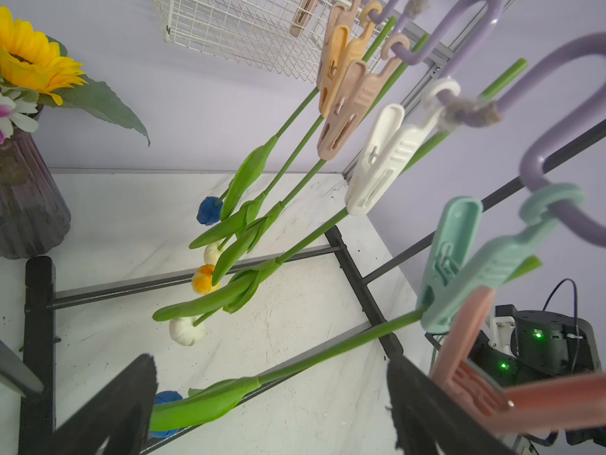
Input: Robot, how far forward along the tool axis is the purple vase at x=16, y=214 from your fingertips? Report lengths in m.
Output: 0.21 m
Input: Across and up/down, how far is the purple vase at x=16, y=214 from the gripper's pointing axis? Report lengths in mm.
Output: 305 mm to the left, then 38 mm down
